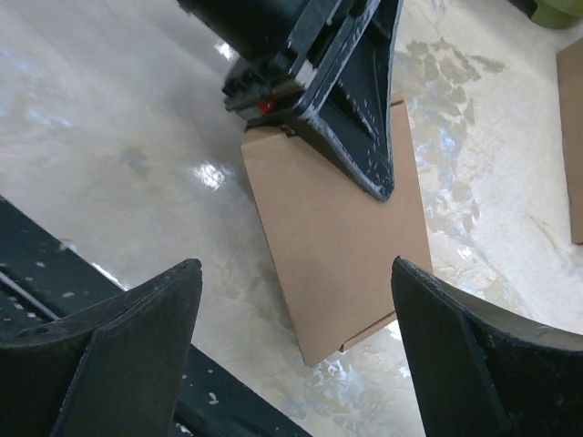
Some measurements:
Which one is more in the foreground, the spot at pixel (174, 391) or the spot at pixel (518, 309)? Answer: The spot at pixel (174, 391)
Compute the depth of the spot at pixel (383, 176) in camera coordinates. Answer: Approximately 19.8 cm
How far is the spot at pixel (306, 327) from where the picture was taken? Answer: Approximately 19.9 cm
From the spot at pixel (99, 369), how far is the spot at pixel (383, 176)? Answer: Approximately 16.3 cm
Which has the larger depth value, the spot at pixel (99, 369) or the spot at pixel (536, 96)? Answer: The spot at pixel (536, 96)
